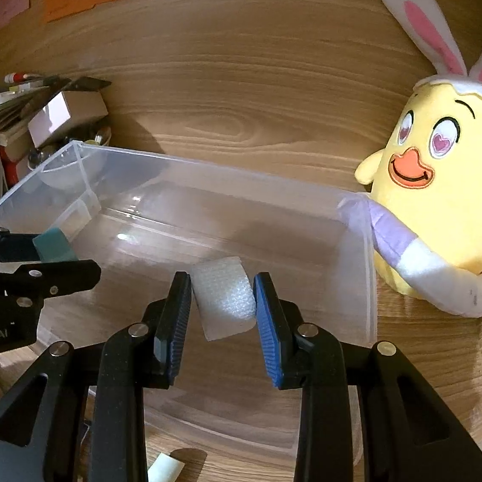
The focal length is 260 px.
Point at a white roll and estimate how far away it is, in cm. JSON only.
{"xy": [223, 297], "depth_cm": 11.2}
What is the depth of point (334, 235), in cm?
19.2
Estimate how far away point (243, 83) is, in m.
0.237
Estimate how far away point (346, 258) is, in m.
0.171
